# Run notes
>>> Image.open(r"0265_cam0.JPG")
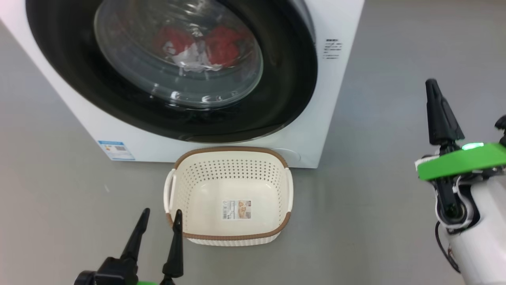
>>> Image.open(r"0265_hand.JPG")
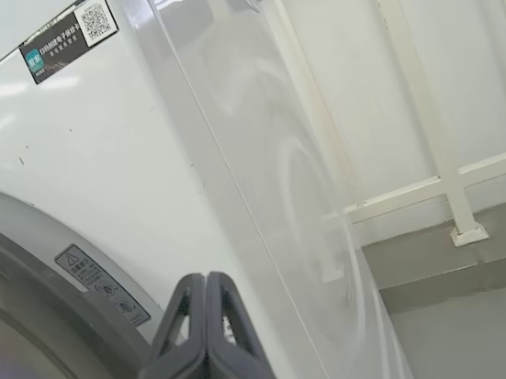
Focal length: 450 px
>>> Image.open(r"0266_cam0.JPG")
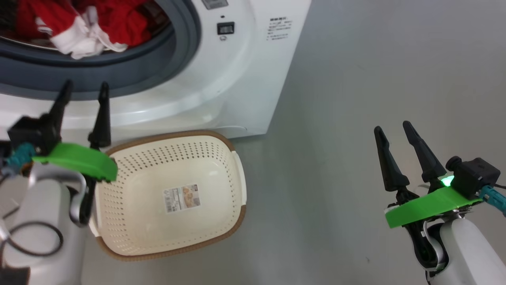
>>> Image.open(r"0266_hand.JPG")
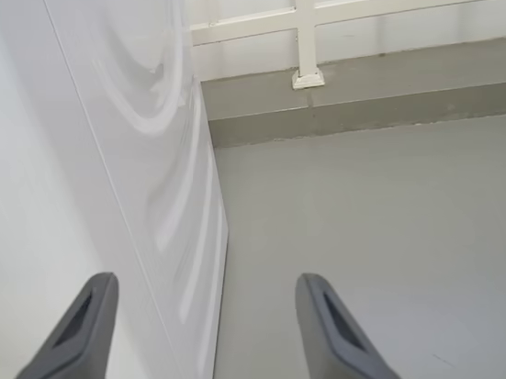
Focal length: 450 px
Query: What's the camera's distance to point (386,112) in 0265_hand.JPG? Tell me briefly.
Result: About 1.216 m.
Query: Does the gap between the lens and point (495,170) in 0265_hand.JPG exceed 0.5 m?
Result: yes
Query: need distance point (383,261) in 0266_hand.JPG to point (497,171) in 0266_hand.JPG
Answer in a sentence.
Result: That's roughly 0.324 m.
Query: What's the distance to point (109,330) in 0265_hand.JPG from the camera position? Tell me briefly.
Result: About 0.252 m.
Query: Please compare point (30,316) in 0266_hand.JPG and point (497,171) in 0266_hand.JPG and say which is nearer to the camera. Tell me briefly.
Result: point (30,316) in 0266_hand.JPG
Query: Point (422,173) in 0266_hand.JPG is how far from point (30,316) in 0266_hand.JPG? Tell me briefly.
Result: 0.801 m or so.
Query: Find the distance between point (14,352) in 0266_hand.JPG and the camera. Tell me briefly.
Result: Close to 0.319 m.
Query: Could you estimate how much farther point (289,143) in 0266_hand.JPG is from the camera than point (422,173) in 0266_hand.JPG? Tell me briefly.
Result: Close to 0.187 m.
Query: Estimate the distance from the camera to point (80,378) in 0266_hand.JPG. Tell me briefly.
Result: Somewhere near 0.074 m.
